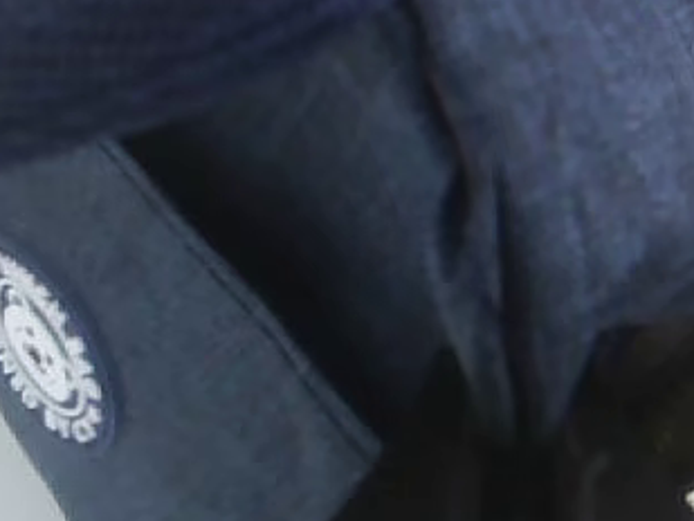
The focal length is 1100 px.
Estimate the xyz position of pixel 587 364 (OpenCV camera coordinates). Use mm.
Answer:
(22, 9, 99)

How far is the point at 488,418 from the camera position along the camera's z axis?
10.1 cm

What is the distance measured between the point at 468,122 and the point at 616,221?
0.050ft

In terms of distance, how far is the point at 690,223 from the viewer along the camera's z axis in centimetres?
9.5

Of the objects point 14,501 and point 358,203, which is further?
point 14,501

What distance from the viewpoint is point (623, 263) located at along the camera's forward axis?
94mm

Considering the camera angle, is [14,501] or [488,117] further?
[14,501]

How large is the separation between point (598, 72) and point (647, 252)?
16 millimetres

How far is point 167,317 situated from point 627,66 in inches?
2.80

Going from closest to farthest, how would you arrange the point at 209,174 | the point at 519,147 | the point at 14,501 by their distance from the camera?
the point at 519,147
the point at 209,174
the point at 14,501

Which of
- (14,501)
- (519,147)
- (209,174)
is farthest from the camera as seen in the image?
(14,501)

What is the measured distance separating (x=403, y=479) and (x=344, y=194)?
31 mm

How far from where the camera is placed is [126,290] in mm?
145

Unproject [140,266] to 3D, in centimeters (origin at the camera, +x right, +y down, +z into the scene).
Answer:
(-2.5, 0.0, 14.0)

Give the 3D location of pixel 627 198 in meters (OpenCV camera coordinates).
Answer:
(0.024, -0.005, 0.092)

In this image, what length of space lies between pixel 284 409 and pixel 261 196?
25 millimetres

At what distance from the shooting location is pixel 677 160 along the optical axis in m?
0.093

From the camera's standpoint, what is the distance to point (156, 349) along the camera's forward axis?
0.476ft

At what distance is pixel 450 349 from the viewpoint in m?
0.109

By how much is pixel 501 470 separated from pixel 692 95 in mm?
37

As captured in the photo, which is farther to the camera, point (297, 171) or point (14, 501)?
point (14, 501)

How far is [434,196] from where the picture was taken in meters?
0.099

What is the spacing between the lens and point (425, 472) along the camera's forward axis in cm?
9.2
